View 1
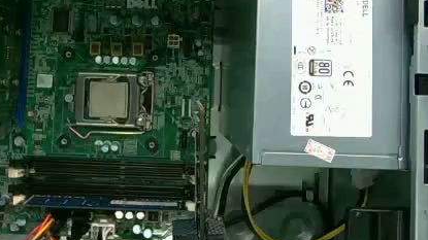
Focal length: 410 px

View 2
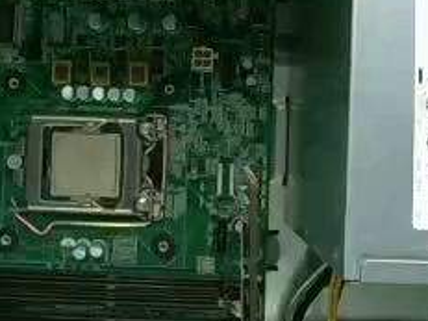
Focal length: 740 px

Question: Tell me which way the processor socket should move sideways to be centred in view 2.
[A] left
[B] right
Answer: [B]

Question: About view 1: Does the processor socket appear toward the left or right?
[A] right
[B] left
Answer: [B]

